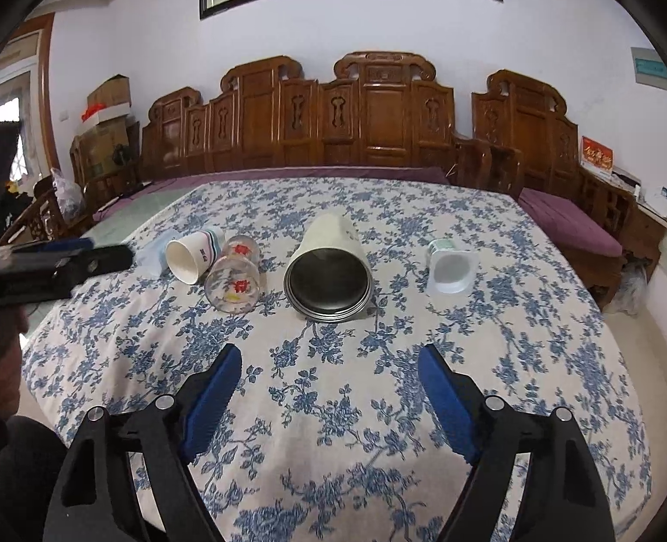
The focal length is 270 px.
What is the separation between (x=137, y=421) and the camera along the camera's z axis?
58mm

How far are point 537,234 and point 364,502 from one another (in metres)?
0.575

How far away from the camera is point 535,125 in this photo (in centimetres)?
94.9

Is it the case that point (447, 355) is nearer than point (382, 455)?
No

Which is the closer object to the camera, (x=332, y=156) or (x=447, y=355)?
(x=447, y=355)

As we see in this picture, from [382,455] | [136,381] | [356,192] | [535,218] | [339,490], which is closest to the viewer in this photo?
[339,490]

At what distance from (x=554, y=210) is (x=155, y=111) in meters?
2.438

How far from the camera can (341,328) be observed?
0.921 ft

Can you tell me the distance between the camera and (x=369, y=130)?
120.3 centimetres

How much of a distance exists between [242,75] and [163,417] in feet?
5.583

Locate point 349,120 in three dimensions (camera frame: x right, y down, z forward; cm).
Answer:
(8.1, -76.4, 120.6)

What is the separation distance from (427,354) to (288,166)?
139.3 centimetres

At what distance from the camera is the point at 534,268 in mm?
352

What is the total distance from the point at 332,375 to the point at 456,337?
13.9 cm

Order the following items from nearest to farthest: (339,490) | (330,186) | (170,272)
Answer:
(339,490) → (170,272) → (330,186)

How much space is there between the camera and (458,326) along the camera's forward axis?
10.71 inches

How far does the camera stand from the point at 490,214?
0.523m

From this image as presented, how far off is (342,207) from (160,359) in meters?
0.438

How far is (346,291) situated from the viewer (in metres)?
0.302

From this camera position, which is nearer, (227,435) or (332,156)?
(227,435)

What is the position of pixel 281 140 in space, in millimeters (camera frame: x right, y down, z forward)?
(-279, -708, 1310)

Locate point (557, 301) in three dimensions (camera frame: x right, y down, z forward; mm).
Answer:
(329, 41, 286)

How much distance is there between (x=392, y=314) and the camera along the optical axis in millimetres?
295
